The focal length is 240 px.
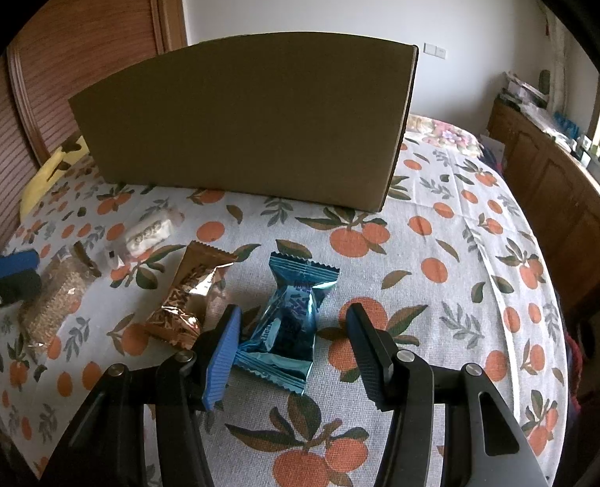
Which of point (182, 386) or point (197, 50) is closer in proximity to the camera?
point (182, 386)

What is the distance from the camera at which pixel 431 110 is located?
1.491m

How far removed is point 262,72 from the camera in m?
0.109

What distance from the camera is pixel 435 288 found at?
13.4 cm

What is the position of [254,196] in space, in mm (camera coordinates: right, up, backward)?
(-36, 37, -188)

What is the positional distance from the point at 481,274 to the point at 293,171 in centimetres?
15.6

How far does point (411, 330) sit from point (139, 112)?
239 millimetres

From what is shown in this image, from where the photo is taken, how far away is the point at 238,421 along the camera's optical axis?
8.7 centimetres

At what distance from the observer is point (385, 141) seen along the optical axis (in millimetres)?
128

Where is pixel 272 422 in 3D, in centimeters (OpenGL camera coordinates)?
(-1.2, -8.2, -8.8)

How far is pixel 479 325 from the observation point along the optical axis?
0.115 meters

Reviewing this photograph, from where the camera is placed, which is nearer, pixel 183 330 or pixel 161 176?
pixel 183 330

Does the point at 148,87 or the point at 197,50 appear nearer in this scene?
the point at 197,50

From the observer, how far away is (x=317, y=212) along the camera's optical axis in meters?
0.176

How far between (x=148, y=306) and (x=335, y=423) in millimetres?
124

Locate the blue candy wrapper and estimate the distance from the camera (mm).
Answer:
(288, 322), 109 mm

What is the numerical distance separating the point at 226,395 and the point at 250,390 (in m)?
0.012

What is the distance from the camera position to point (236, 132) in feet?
0.474
